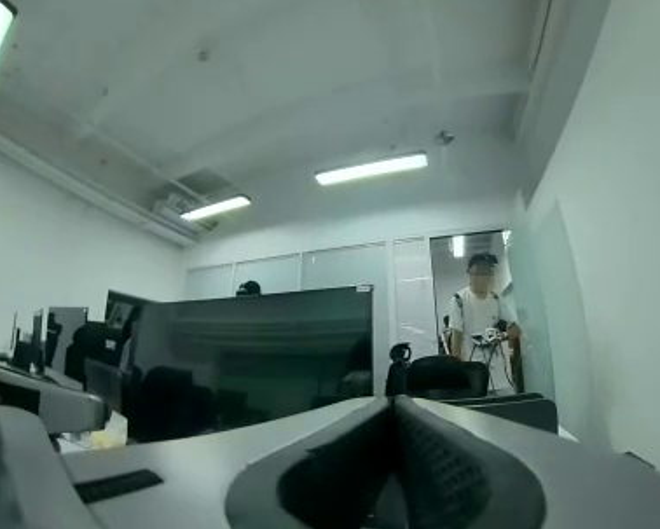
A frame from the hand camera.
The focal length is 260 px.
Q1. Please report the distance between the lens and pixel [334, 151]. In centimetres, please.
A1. 407.8 centimetres.

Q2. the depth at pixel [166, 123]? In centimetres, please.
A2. 348.2 centimetres.

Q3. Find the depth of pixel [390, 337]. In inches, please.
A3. 127.4 inches.

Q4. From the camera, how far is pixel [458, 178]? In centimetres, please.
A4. 355.1 centimetres.

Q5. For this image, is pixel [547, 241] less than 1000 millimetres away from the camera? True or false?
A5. False.

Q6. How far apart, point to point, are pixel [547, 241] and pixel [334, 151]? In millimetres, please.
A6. 3323 millimetres.

